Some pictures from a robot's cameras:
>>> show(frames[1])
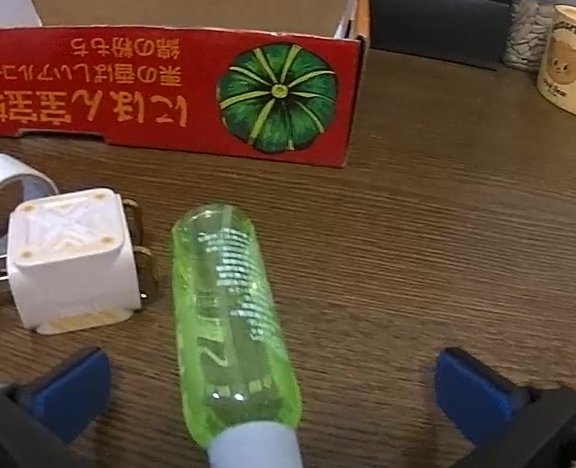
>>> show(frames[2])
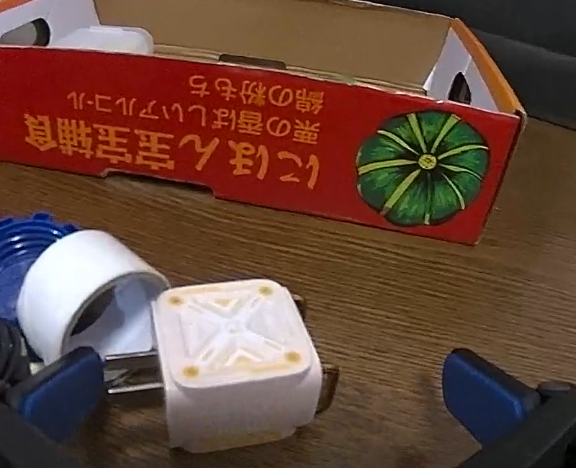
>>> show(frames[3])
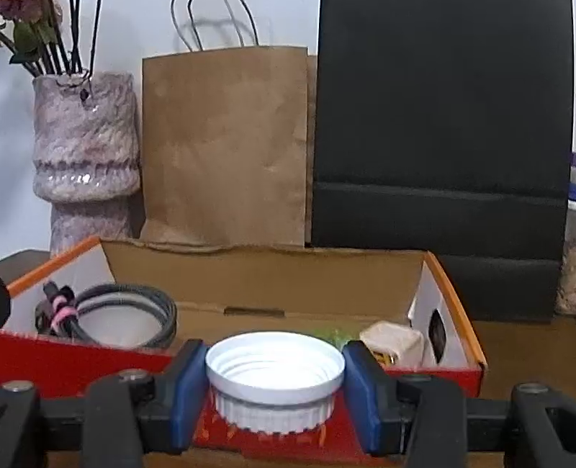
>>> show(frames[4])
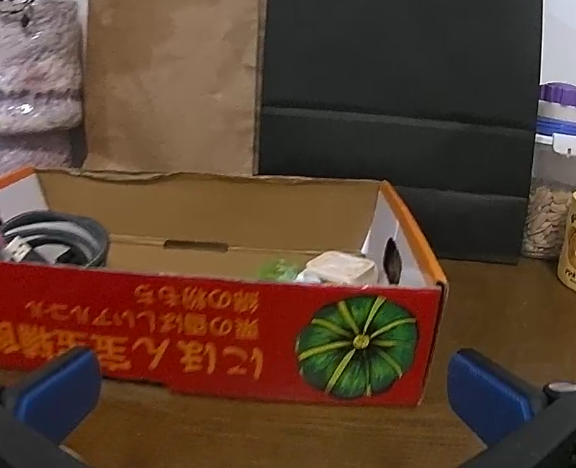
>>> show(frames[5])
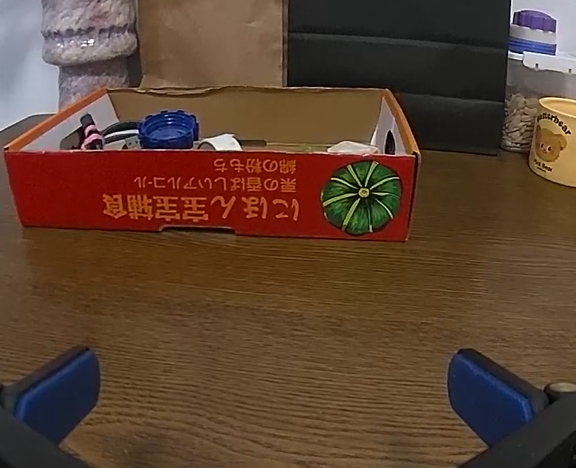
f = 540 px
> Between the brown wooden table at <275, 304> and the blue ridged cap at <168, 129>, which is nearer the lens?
the brown wooden table
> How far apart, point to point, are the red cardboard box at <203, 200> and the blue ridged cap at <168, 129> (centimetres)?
~9.4cm
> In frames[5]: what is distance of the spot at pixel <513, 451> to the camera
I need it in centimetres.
~6.9cm
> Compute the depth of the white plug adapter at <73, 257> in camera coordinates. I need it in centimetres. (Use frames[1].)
~15.7cm
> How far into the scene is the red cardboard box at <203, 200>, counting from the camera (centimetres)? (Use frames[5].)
~39.2cm
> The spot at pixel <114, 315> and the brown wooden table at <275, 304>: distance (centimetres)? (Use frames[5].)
~9.9cm
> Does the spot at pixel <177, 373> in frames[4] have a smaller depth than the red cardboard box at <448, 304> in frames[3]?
yep
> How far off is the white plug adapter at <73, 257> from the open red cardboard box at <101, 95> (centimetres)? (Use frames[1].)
~13.4cm
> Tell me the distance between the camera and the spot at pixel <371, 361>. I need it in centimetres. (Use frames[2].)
~18.5cm
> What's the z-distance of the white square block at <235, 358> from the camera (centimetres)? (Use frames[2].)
~13.6cm
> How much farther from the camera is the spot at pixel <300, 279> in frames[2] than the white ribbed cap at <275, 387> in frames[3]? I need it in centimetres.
9.7cm
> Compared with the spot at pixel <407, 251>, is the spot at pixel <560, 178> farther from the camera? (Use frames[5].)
yep
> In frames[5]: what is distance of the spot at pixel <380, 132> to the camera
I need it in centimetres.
~54.7cm
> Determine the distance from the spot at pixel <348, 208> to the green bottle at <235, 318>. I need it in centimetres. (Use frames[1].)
~11.5cm
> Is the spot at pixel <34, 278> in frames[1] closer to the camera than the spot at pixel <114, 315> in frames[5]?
yep
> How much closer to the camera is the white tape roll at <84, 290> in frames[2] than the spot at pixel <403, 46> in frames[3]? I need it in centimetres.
33.8cm
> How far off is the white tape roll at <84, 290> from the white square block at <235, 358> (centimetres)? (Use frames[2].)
~4.4cm
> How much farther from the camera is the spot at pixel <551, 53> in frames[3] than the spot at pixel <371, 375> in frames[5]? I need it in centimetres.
16.4cm
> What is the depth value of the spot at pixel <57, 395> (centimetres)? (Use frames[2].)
~10.1cm
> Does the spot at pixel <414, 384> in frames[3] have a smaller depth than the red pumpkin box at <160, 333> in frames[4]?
yep
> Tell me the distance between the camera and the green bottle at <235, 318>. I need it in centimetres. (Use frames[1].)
~14.6cm
